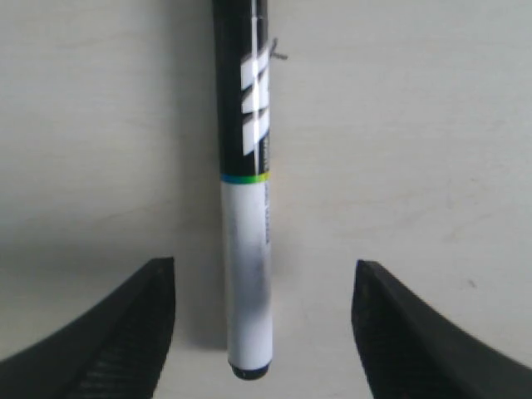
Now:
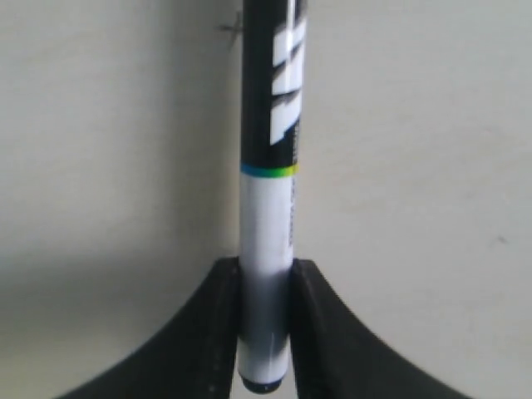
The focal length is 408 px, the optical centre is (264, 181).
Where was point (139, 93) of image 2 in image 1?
[173, 92]
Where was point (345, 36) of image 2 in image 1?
[366, 76]
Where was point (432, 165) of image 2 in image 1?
[421, 201]
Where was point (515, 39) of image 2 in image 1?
[507, 104]
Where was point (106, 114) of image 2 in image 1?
[138, 105]
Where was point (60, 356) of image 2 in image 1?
[38, 331]
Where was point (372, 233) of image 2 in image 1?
[359, 253]
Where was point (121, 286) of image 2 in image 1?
[116, 270]
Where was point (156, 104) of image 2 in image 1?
[187, 104]
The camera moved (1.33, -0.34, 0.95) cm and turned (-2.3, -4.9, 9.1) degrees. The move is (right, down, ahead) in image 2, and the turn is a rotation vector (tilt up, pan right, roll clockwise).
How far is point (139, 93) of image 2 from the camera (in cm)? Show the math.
Same point in image 1: (173, 92)
Lens distortion: small
Corrected for the turn = (173, 92) rotated by (2.3, 4.9, -9.1) degrees = (194, 89)
Shift in x = 194 - 139 = 55 px
Pixels from centre = 194 - 264 = -70 px
Depth = (focal length * move right - pixels from centre * move ahead) / shift = (408 * 1.33 - (-70) * 0.95) / 55 = (542.64 - (-66.5)) / 55 = 609.14 / 55 = 11.1 cm
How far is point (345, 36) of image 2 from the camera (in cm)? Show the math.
Same point in image 1: (366, 76)
Lens distortion: small
Corrected for the turn = (366, 76) rotated by (2.3, 4.9, -9.1) degrees = (385, 37)
Shift in x = 385 - 345 = 40 px
Pixels from centre = 385 - 264 = 121 px
Depth = (focal length * move right - pixels from centre * move ahead) / shift = (408 * 1.33 - 121 * 0.95) / 40 = (542.64 - 114.95) / 40 = 427.69 / 40 = 10.7 cm
